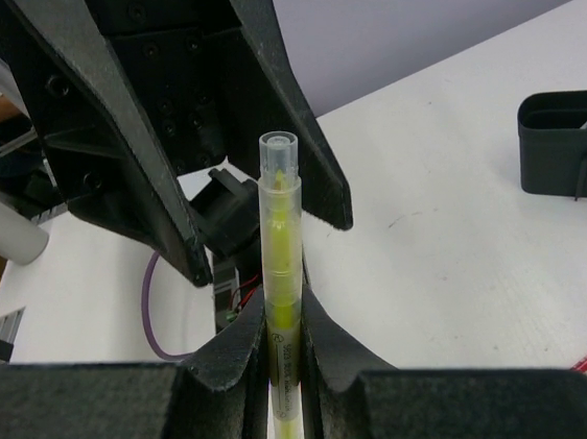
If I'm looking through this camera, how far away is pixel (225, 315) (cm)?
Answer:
It's 52.0cm away.
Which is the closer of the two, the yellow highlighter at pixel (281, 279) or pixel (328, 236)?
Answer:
The yellow highlighter at pixel (281, 279) is nearer the lens.
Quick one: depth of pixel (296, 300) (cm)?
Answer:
Maybe 10.4cm.
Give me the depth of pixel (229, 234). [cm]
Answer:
Depth: 43.8cm.
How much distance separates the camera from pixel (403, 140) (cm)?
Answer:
Looks like 57.9cm.
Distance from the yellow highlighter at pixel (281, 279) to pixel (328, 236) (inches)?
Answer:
Roughly 17.3in in a straight line.
